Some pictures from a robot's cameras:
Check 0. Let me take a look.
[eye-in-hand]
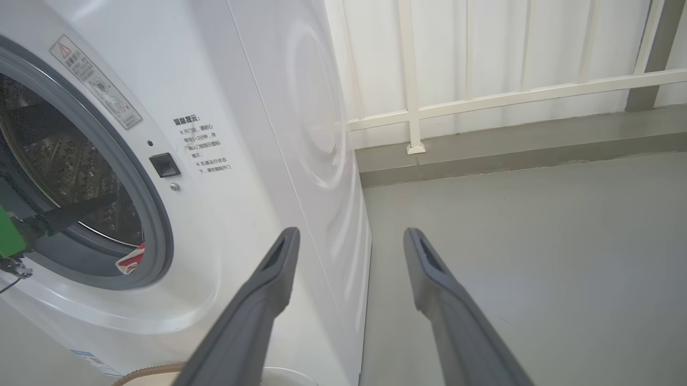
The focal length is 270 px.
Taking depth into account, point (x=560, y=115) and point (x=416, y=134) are 58.3 cm apart.
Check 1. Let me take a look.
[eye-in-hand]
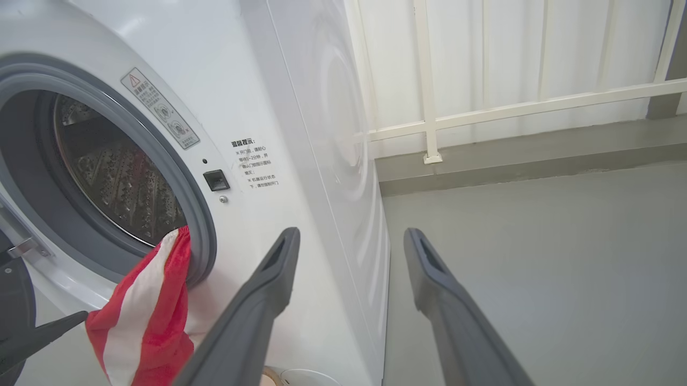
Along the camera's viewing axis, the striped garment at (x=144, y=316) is 30.0 cm out.
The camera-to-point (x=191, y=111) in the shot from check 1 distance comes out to 22.0 cm.
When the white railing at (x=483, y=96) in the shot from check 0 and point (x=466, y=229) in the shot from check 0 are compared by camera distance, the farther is the white railing at (x=483, y=96) in the shot from check 0.
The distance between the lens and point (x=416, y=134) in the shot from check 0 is 102.7 cm.
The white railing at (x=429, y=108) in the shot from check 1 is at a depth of 97.0 cm.
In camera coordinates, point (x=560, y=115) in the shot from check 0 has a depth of 102.1 cm.
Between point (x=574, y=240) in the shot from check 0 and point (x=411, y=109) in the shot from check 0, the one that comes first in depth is point (x=574, y=240) in the shot from check 0.
